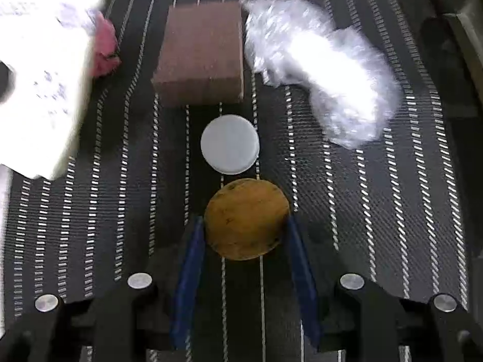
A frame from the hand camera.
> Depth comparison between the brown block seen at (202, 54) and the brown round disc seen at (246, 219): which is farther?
The brown block lies farther out.
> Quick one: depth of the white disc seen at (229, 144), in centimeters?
The camera is 17.0 cm from the white disc seen at (229, 144).
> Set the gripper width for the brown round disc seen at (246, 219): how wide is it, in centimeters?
My estimate is 3.4 cm.
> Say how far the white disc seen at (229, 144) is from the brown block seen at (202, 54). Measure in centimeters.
approx 5.4 cm
